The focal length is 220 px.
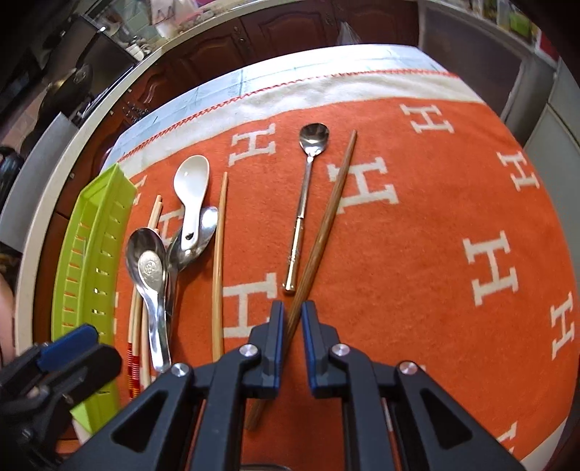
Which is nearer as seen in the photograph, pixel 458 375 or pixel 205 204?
pixel 458 375

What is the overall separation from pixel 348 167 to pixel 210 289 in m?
0.136

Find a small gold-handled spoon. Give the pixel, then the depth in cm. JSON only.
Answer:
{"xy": [306, 188], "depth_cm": 15.5}

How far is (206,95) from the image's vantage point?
279 mm

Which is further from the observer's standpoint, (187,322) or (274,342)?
(187,322)

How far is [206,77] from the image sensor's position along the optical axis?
0.722 meters

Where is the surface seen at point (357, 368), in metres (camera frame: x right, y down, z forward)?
(0.024, 0.042, 0.068)

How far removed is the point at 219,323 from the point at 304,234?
0.272ft

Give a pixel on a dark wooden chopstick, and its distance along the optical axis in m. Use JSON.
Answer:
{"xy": [326, 225], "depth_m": 0.142}

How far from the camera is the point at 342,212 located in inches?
5.71

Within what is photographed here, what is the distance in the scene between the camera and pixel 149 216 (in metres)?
0.197

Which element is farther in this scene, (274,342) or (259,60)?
(259,60)

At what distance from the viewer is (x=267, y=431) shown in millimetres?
105

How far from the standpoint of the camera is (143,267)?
15.7 centimetres

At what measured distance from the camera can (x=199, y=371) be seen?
69 millimetres

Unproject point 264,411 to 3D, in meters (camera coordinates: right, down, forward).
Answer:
(-0.016, 0.101, 0.111)

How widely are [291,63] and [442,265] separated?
349 mm

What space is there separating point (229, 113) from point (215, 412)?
0.917ft

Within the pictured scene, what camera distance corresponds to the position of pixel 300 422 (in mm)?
104
